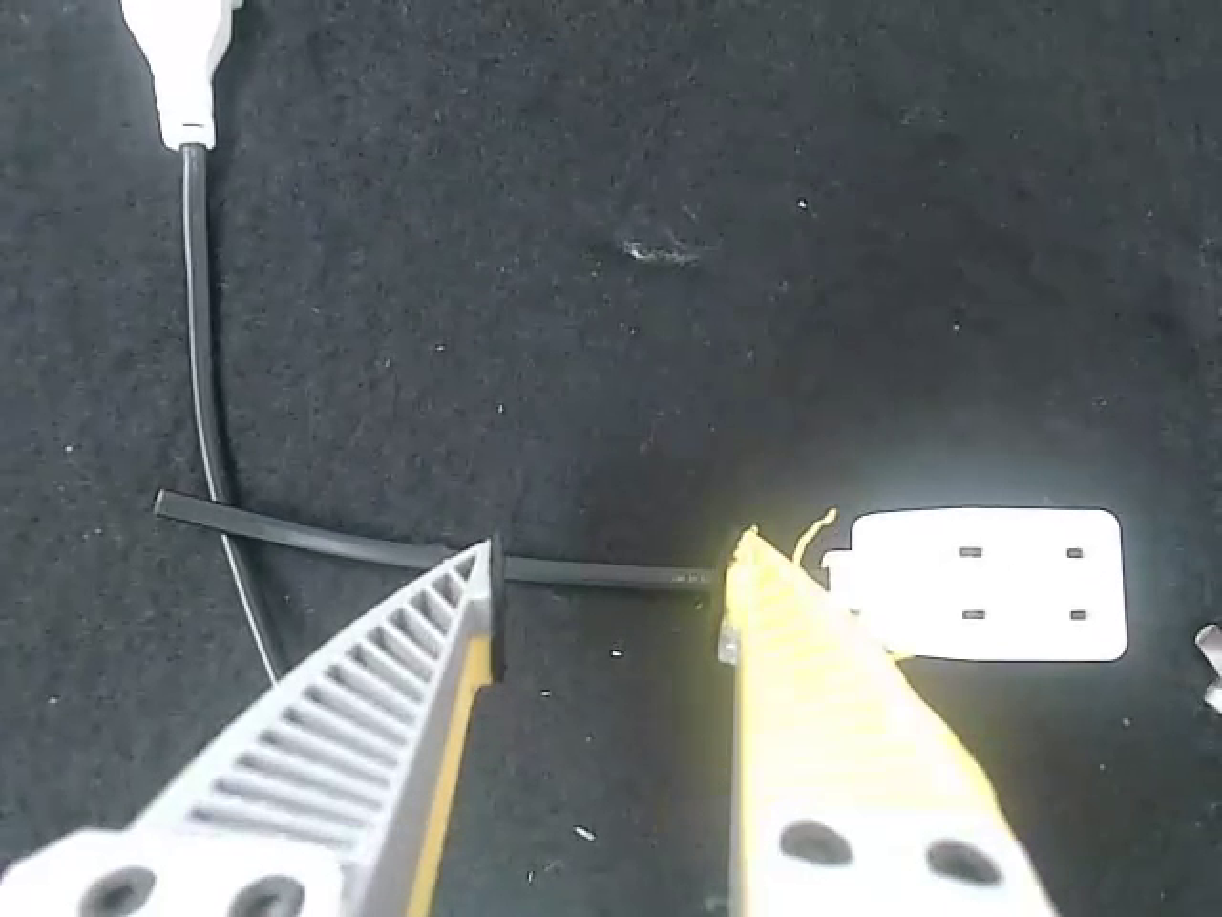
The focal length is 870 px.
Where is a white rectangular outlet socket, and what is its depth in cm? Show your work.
Position in the image: (965, 581)
Opposite edges: (831, 584), (1123, 584)
Size in the image = 1123 − 831 = 292 px
Real size ≈ 5.5 cm
Distance from the camera = focal length × real size ÷ size in the image = 870 × 5.5 ÷ 292 = 16.4 cm
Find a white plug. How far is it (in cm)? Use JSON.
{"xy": [180, 33], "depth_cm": 17.5}
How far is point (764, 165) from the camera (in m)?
0.195
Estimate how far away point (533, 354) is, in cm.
18.2
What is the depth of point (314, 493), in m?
0.172
